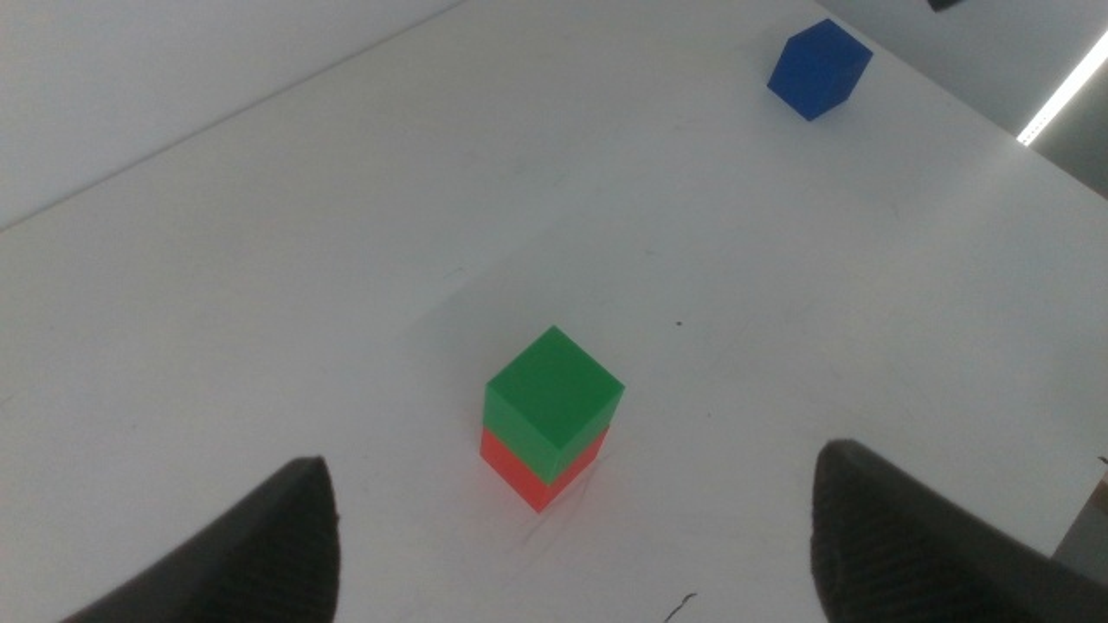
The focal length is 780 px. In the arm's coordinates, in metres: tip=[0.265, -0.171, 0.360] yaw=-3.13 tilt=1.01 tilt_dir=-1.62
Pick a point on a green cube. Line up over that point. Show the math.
Green cube: at (551, 395)
Spot straight below the gripper: below the picture
Error right in the picture ≈ 0.011 m
Error up in the picture ≈ 0.141 m
Picture right, in the arm's axes = (cos(yaw), sin(yaw)) = (cos(-3.13), sin(-3.13)) = (-1.000, -0.012)
Picture up, in the arm's axes = (-sin(yaw), cos(yaw)) = (0.012, -1.000)
Move = error right × picture right + error up × picture up = 0.011 × (-1.000, -0.012) + 0.141 × (0.012, -1.000) = (-0.009, -0.141) m
Target = tip + move = (0.265, -0.171) + (-0.009, -0.141) = (0.256, -0.312) m
Length of the move = √((-0.009)² + (-0.141)²) = 0.141 m
Already lined up (within 0.02 m)? 0.141 ≥ 0.02, so no
